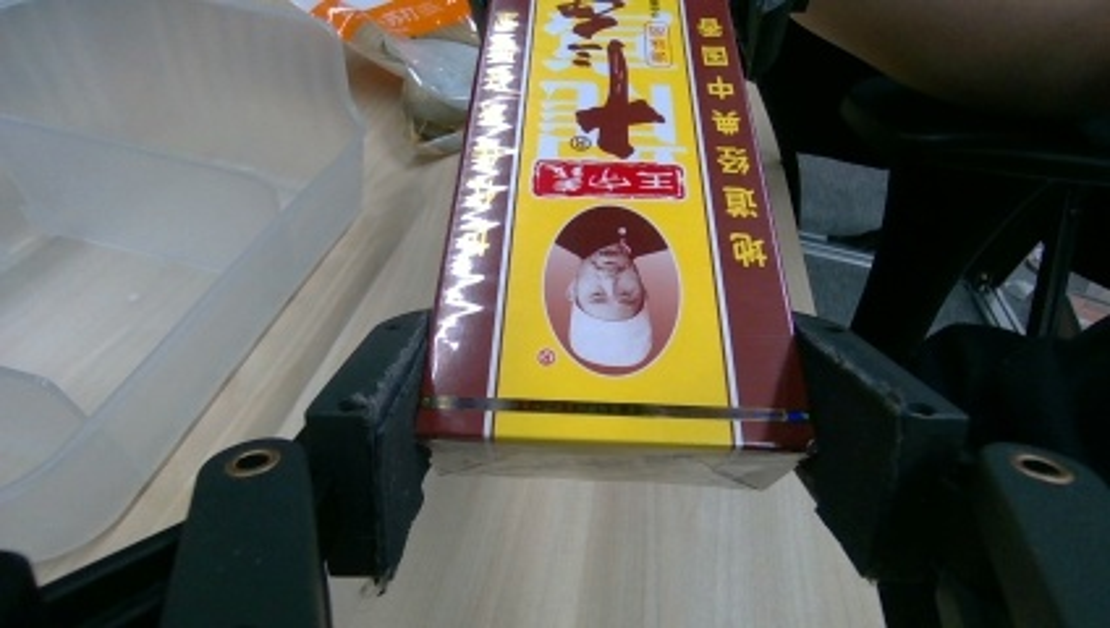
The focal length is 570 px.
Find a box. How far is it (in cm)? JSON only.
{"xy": [613, 370], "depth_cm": 8.5}
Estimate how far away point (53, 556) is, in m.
0.17
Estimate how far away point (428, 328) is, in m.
0.09
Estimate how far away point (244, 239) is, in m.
0.25
